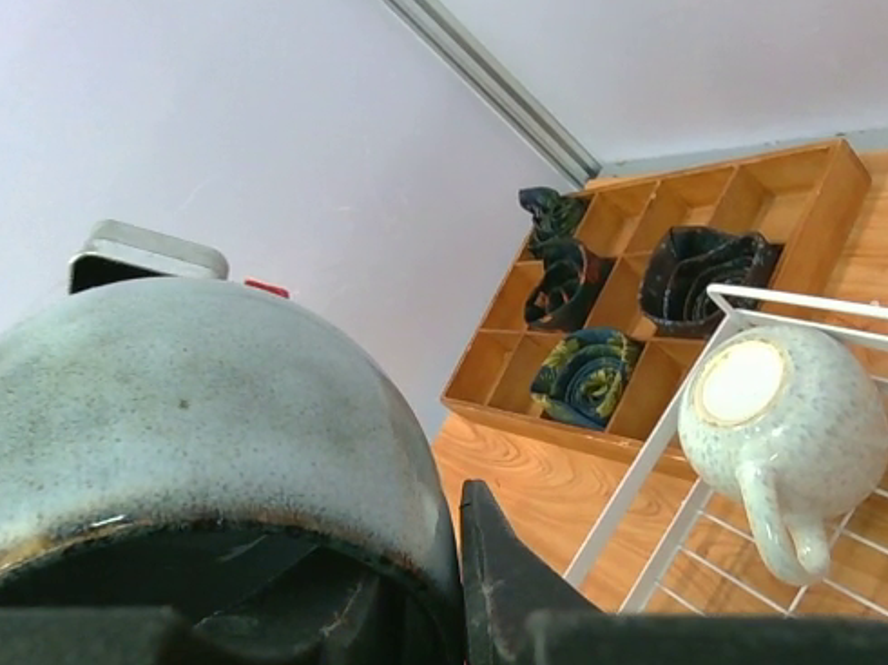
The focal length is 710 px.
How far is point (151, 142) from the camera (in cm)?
66.3
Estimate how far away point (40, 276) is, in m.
0.65
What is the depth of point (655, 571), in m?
0.43
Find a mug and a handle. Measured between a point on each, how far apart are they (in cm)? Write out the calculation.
Mug: pixel (783, 428), depth ~ 32.6 cm
Handle: pixel (791, 540), depth ~ 34.6 cm
Gap across the image ~ 5.8 cm
Depth gap = 34.6 - 32.6 = 2.0 cm
Straight-line distance = sqrt(gap across the image**2 + depth gap**2) = sqrt(5.8**2 + 2.0**2) = 6.1 cm
